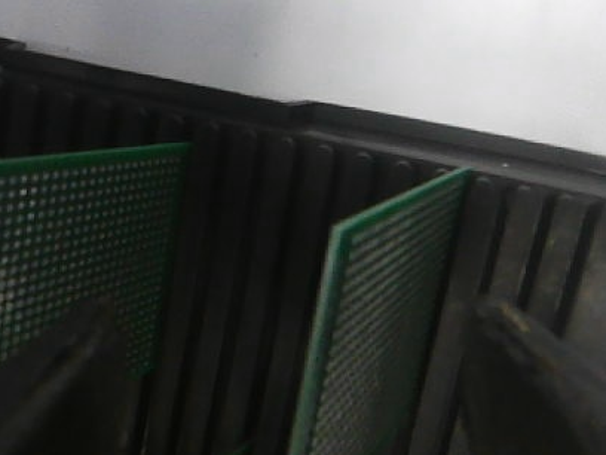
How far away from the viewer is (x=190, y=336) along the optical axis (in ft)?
0.614

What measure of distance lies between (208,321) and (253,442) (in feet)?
0.109

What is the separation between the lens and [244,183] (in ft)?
0.577

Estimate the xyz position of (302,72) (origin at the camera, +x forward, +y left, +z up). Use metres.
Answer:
(0.205, 0.000, 0.044)

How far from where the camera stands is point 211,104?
18.6cm

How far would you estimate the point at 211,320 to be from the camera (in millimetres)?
185

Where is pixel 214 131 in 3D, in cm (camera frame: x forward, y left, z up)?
(17.4, 2.1, 2.3)

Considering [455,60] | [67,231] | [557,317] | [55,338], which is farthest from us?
[455,60]

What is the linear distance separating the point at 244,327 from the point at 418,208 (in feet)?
0.217

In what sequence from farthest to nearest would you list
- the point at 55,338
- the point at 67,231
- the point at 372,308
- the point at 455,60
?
the point at 455,60, the point at 67,231, the point at 372,308, the point at 55,338

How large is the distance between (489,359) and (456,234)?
0.229ft

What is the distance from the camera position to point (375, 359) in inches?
5.44

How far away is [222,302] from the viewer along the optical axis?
0.602 feet

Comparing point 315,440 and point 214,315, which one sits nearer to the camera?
point 315,440

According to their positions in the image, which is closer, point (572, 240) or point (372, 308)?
point (372, 308)

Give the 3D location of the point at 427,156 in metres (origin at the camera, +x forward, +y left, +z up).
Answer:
(0.175, -0.030, 0.017)

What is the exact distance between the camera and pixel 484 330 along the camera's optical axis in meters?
0.107

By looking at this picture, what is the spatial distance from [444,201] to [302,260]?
0.131ft

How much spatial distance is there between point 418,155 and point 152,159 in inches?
2.47

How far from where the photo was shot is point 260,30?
0.204 m

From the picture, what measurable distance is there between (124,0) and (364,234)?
0.132 meters

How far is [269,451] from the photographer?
0.625ft

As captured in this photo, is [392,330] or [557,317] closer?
[392,330]
